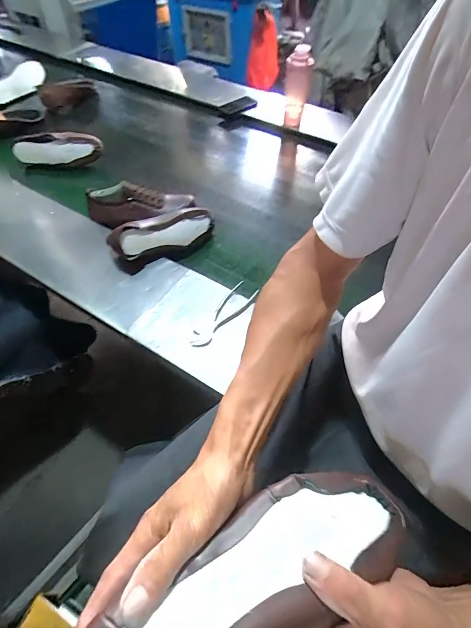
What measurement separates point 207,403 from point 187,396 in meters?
0.10

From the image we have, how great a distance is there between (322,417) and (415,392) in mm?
178

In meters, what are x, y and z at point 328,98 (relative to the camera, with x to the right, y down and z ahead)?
(0.442, -1.025, 1.605)

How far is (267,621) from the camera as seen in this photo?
0.24m

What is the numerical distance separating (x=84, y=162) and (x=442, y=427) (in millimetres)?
1266

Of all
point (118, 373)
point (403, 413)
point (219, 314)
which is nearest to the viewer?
point (403, 413)

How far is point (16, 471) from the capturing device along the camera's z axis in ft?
3.91

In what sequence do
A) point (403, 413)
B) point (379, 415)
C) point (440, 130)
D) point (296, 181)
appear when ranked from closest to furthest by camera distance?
point (440, 130), point (403, 413), point (379, 415), point (296, 181)

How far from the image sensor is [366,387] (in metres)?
0.40

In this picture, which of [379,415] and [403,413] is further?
[379,415]

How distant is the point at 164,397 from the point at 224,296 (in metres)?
0.83

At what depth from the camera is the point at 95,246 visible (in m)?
0.87

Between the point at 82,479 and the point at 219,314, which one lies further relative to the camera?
the point at 82,479

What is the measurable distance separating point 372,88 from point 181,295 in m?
1.33

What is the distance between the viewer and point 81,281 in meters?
0.81

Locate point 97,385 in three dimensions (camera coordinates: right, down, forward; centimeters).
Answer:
(-52.1, 27.0, 127.5)

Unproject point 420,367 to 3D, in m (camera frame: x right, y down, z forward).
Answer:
(0.170, 0.049, 0.309)

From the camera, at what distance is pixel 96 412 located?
4.339 feet

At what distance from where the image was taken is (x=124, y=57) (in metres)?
1.66

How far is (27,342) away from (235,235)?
723 mm

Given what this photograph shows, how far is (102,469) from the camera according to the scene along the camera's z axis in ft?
4.46

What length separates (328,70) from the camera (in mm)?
1572

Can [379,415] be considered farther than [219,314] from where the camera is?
No
